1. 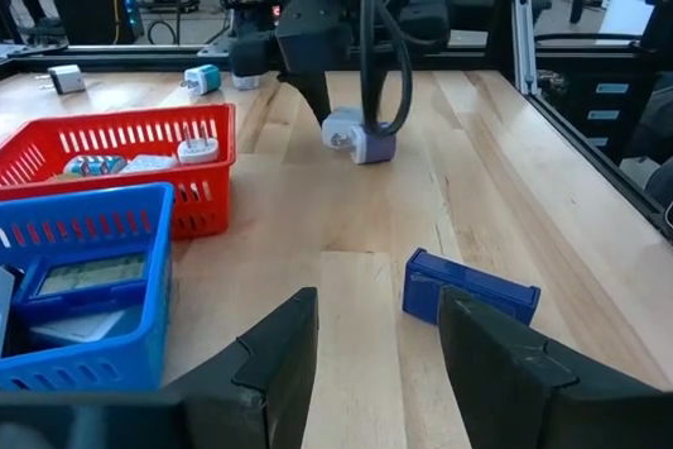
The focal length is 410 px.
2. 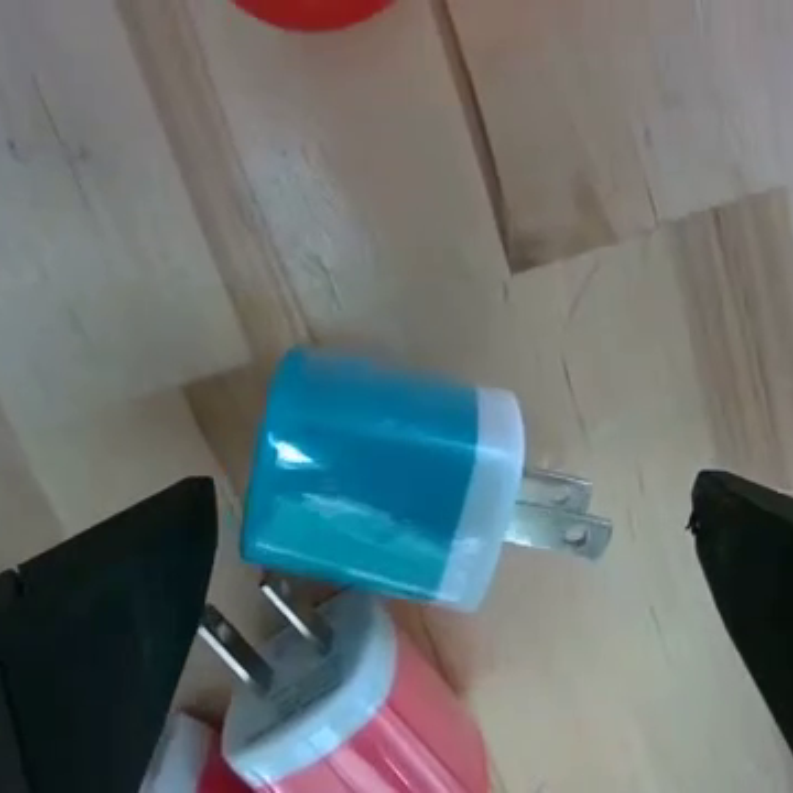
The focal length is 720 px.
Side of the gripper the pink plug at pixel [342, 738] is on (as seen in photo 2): left
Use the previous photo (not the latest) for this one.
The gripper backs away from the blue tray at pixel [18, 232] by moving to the right.
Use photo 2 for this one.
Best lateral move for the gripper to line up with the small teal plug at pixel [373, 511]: left.
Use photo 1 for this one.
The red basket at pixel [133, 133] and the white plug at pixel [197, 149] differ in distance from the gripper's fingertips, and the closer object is the white plug.
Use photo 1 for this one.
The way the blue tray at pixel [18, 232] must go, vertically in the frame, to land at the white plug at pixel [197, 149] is up.
